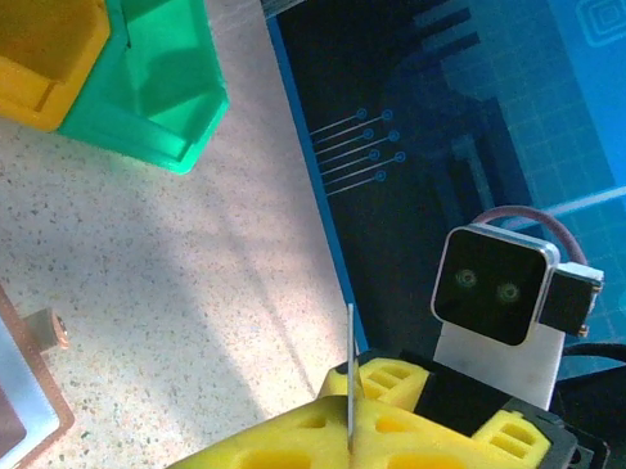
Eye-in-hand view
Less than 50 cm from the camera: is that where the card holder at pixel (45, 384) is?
yes
